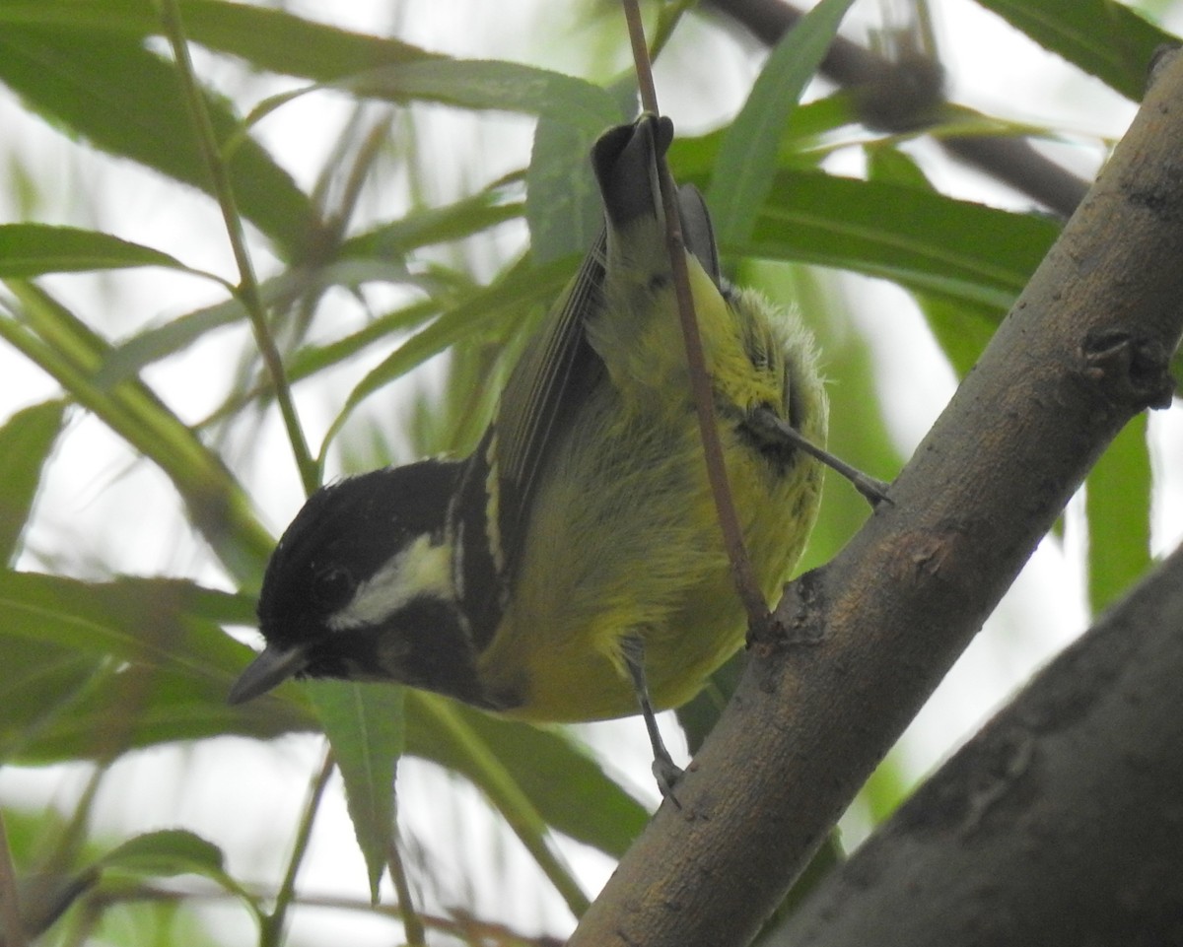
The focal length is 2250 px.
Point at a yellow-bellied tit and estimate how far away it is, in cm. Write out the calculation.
Position in the image: (572, 498)
Edges: (236, 702), (775, 308)
Size in the image = √((775 - 236)² + (702 - 308)²) = 668 px
Actual size ≈ 6.3 cm
Distance = focal length · actual size / size in the image = 2250 · 6.3 / 668 = 21.2 cm
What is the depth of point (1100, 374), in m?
0.15
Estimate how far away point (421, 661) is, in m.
0.23
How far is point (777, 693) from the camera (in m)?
0.15
